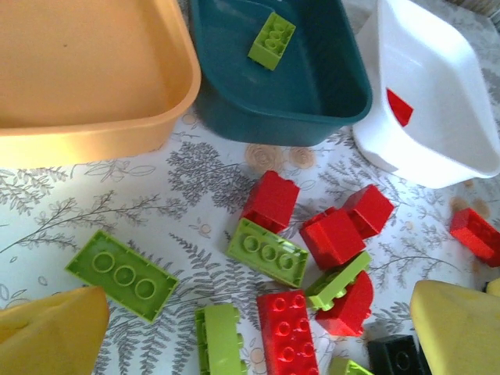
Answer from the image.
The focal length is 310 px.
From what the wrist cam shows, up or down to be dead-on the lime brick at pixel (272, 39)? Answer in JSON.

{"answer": "up"}

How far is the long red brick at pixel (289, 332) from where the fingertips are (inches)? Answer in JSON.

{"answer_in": 5.3}

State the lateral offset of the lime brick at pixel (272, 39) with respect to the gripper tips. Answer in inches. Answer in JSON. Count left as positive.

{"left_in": -0.7}

